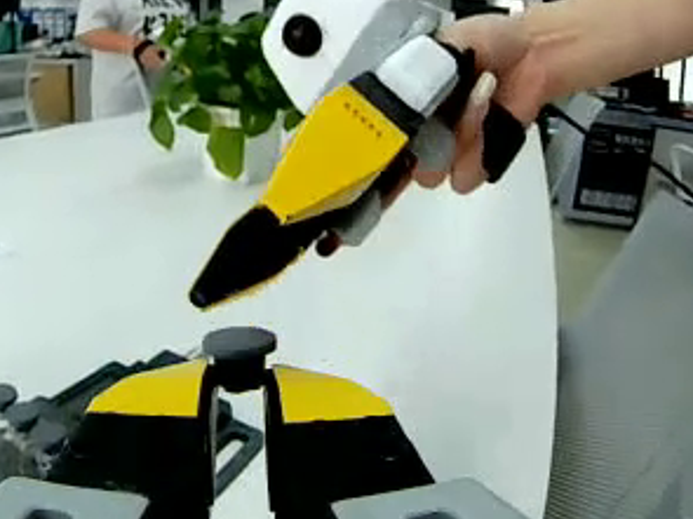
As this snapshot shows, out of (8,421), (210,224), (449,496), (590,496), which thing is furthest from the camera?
(210,224)

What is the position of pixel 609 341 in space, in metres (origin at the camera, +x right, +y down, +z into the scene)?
(0.218, 0.076, 0.368)

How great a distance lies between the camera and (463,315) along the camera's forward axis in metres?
0.486

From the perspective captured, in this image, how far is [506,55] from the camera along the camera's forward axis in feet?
0.743

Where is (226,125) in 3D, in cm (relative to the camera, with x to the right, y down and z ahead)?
(-17.9, -20.2, 72.0)

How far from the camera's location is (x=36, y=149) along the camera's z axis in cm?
90.8

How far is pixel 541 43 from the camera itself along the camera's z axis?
0.782ft

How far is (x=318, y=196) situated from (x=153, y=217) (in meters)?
0.566

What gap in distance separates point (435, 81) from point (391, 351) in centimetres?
29.2

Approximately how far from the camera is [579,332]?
0.428m

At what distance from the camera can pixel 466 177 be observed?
23.5cm

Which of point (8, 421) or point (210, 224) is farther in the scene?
point (210, 224)

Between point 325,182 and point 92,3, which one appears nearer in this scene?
point 325,182

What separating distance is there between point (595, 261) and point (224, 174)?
2.287 m

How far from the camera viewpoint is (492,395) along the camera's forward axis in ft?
1.228

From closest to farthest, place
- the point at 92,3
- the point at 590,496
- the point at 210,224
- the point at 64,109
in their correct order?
the point at 590,496
the point at 210,224
the point at 92,3
the point at 64,109

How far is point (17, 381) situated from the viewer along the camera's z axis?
0.304m

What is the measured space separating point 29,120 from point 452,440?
2.964m

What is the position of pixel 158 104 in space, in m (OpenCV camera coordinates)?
(-0.290, -0.240, 0.712)

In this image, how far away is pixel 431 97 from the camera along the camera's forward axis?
164mm

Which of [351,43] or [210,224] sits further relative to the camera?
[210,224]

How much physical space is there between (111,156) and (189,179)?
0.781ft

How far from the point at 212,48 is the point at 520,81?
585 mm
